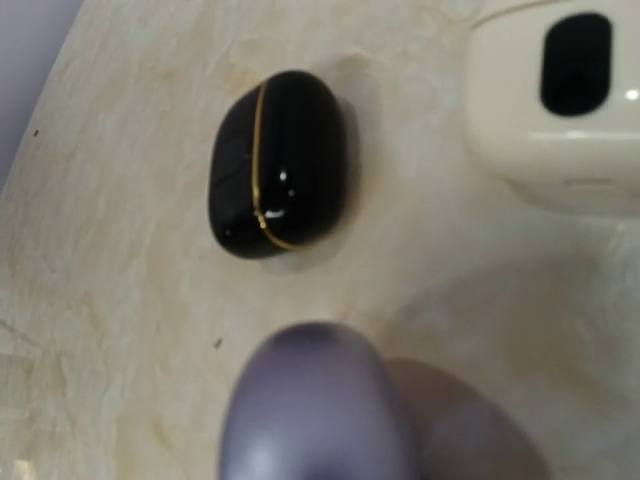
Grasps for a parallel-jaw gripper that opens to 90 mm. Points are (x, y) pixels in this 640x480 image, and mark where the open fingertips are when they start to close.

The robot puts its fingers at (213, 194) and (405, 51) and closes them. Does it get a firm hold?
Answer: Yes

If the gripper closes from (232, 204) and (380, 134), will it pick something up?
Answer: Yes

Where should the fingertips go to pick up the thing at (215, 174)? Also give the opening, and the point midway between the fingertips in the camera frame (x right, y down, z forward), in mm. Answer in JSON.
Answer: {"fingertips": [[234, 284], [370, 64]], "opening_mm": 76, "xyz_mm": [-5, -18, 146]}

